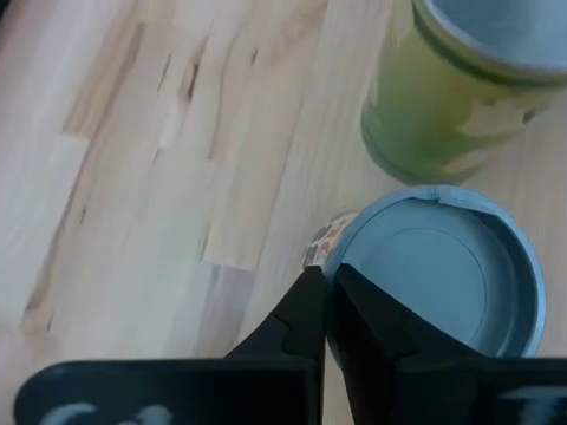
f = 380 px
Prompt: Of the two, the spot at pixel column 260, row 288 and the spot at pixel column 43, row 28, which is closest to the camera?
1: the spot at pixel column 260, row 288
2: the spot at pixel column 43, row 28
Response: 1

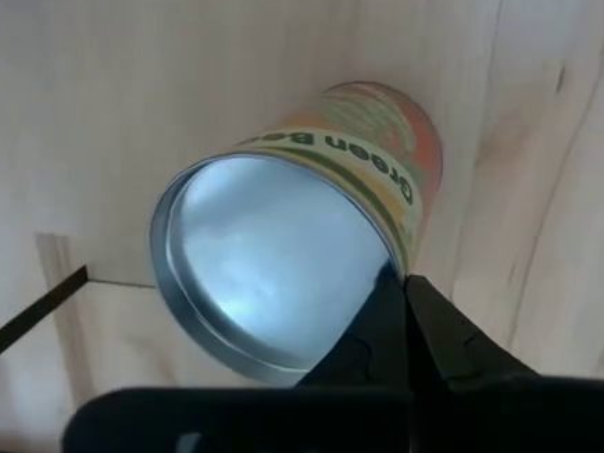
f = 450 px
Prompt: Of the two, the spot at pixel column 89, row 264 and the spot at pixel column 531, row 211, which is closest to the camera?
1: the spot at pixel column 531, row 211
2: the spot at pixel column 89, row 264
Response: 1

